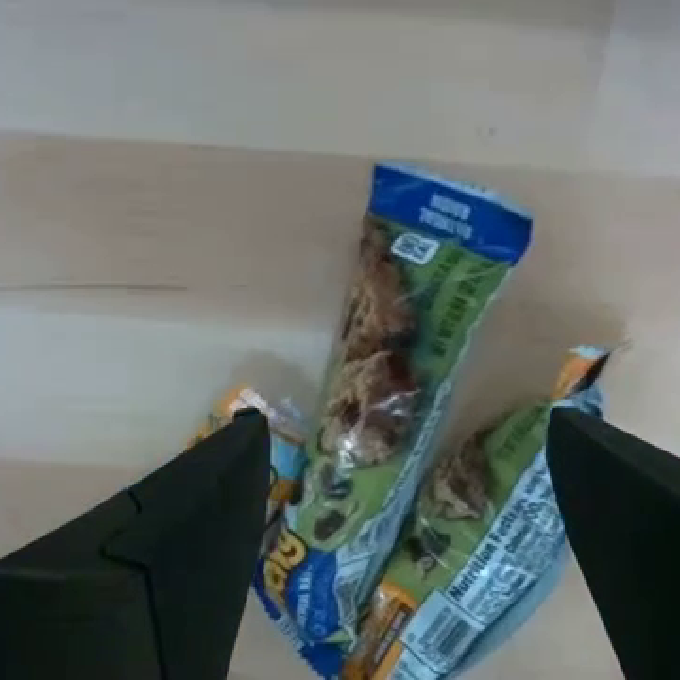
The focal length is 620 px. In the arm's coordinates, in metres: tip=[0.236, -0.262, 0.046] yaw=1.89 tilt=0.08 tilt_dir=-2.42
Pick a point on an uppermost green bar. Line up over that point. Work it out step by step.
Uppermost green bar: at (405, 378)
Where the gripper would land: (416, 382)
Gap right in the image ≈ -0.003 m
Gap up in the image ≈ 0.001 m
Image right, in the arm's axes = (cos(yaw), sin(yaw)) = (cos(1.89), sin(1.89)) = (-0.314, 0.949)
Image up, in the arm's axes = (-sin(yaw), cos(yaw)) = (-0.949, -0.314)
Move = gap right · image right + gap up · image up = -0.003 · (-0.314, 0.949) + 0.001 · (-0.949, -0.314) = (0.000, -0.003) m
Goal = tip + move = (0.236, -0.262) + (0.000, -0.003) = (0.236, -0.265) m
Length of the move = √(0.000² + (-0.003)²) = 0.003 m
Lined up before moving (within 0.02 m)? 0.003 < 0.02, so yes
